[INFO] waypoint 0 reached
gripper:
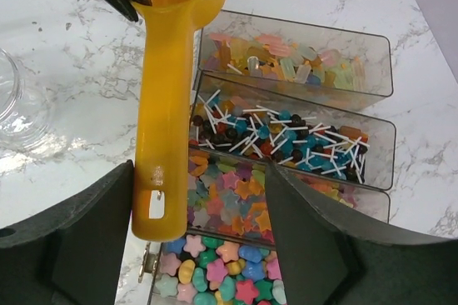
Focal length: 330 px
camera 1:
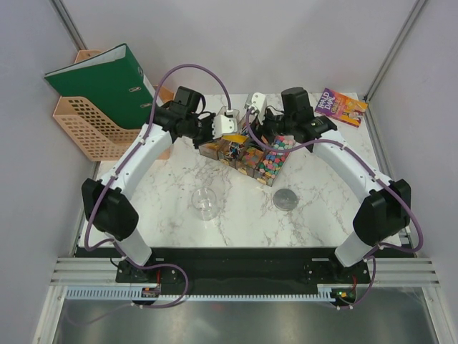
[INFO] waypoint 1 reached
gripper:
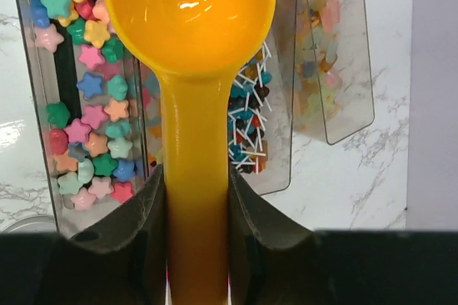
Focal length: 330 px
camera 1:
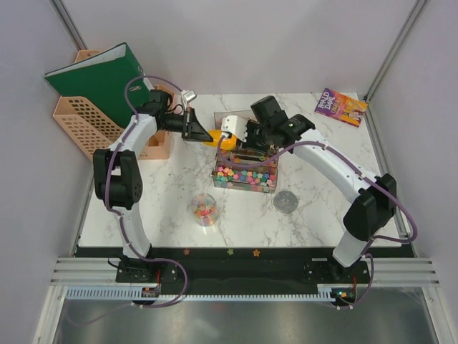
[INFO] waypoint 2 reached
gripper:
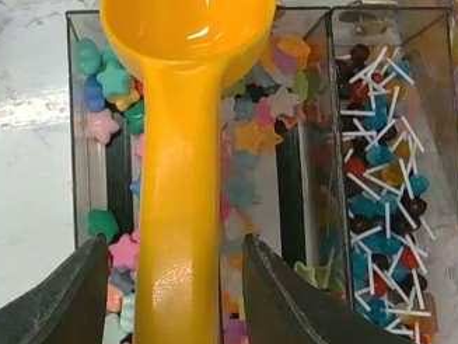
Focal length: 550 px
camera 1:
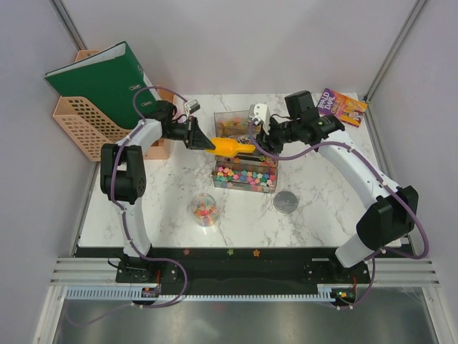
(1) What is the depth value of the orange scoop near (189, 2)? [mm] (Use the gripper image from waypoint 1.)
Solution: 108 millimeters
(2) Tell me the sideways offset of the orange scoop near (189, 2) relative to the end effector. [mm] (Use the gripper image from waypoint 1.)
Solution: 2 millimeters left
